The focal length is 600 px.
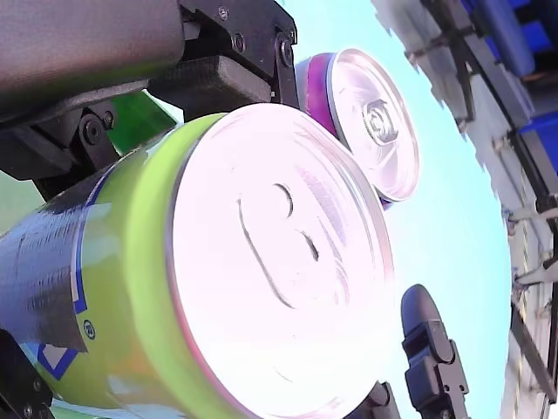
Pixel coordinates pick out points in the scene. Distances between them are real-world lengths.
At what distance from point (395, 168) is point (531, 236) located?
2.569m

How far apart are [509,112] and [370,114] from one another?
8.935ft

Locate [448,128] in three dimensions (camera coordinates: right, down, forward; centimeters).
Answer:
(24.1, -12.7, 62.4)

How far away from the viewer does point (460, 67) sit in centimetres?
200.5

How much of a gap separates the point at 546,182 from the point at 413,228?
265.2 cm

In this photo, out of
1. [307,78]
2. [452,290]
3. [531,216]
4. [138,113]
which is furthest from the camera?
[531,216]

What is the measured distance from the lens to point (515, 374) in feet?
6.221

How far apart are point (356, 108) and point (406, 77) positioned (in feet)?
1.412

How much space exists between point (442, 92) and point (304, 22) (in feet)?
5.650

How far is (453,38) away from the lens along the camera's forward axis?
1942 millimetres

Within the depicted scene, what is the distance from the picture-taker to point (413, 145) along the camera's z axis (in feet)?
0.692

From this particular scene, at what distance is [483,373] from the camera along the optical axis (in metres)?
0.574

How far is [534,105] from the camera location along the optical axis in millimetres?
2604

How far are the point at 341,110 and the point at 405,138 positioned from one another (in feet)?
0.144

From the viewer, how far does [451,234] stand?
1.853 feet

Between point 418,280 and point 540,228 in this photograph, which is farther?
point 540,228

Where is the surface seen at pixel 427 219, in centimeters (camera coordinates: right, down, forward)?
(17.8, -1.9, 52.8)

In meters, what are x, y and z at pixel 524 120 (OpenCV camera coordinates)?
(1.412, -0.584, 2.506)

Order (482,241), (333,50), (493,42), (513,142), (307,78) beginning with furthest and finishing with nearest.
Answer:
1. (513,142)
2. (493,42)
3. (482,241)
4. (333,50)
5. (307,78)

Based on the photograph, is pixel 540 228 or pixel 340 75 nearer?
pixel 340 75

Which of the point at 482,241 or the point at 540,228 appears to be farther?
the point at 540,228

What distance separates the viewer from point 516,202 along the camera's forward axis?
2352mm

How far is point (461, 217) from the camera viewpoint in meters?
0.596
